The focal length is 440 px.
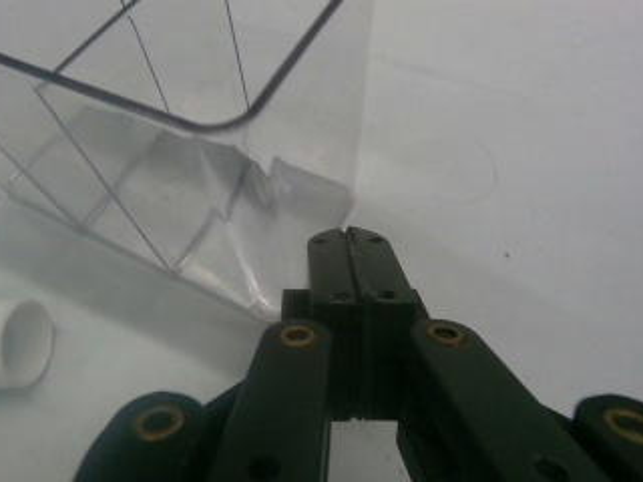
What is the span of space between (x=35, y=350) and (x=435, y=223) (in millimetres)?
135

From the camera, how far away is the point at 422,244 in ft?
0.503

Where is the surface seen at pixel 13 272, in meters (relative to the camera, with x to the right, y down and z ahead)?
(-0.109, 0.011, 0.150)

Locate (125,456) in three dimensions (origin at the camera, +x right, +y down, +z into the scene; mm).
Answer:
(-22, 25, 49)

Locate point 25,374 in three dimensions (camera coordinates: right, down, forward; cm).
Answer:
(-8.5, 3.8, 12.1)

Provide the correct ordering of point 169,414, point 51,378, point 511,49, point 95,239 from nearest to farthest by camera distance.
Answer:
point 169,414 < point 51,378 < point 95,239 < point 511,49

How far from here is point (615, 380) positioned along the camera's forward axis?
0.131 metres

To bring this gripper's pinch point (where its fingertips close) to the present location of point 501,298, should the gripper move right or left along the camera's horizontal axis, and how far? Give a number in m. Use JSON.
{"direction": "right", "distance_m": 0.054}

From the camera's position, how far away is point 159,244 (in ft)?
0.411

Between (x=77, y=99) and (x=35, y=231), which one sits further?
(x=35, y=231)

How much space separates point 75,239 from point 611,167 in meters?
0.203

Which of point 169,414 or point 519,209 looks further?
point 519,209

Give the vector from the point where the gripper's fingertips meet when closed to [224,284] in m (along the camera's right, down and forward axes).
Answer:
(-0.036, 0.008, 0.029)

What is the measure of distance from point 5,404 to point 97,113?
10.7cm

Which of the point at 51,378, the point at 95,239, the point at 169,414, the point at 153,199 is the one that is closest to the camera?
the point at 169,414

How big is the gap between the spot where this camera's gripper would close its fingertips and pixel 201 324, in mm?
55

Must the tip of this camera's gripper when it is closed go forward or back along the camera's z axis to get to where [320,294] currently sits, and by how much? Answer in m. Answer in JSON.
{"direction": "back", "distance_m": 0.032}

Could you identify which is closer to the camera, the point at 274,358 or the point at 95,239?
the point at 274,358

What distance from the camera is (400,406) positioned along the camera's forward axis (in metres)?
0.077

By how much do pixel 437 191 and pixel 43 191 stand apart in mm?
136

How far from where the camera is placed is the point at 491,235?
0.508 feet

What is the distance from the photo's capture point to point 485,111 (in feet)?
0.606

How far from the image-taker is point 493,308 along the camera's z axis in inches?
5.59

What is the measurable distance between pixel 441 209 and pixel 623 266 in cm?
6.2

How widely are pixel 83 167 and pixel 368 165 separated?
103 millimetres

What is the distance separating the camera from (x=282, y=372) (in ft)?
0.205

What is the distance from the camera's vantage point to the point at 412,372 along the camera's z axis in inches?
2.78
